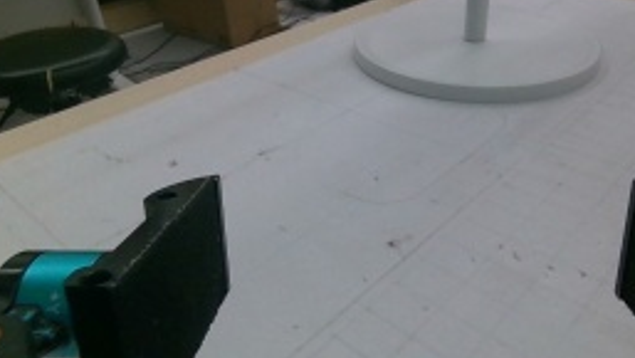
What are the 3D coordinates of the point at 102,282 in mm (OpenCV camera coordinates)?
(-27, 13, 69)

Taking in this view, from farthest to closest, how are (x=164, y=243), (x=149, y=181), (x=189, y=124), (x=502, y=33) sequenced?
(x=502, y=33) → (x=189, y=124) → (x=149, y=181) → (x=164, y=243)

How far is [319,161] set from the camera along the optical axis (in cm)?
33.4

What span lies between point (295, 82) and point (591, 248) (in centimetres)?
26.6

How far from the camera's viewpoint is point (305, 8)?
2.65 metres

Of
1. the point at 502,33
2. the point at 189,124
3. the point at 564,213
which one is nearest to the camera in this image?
the point at 564,213

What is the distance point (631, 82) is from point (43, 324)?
0.43m

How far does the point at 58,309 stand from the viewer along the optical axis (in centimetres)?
7.9

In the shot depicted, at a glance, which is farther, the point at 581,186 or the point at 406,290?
the point at 581,186

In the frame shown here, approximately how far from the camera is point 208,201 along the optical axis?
0.10 metres

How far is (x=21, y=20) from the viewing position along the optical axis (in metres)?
1.86

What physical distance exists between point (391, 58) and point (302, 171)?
0.16 metres

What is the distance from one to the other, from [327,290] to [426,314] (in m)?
0.05

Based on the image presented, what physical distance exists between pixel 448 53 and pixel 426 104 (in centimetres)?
7.8

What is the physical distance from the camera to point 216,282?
10.0 centimetres

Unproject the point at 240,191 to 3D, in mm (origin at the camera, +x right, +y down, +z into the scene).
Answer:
(-43, 7, 314)

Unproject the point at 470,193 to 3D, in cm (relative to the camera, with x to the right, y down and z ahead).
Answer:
(8.5, 0.8, 29.2)

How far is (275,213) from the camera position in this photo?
29.3cm

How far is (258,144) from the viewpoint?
0.36m

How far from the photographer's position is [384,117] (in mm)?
374

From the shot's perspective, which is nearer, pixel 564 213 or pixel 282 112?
pixel 564 213

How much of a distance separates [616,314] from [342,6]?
2543 millimetres

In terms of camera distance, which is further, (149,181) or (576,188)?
(149,181)
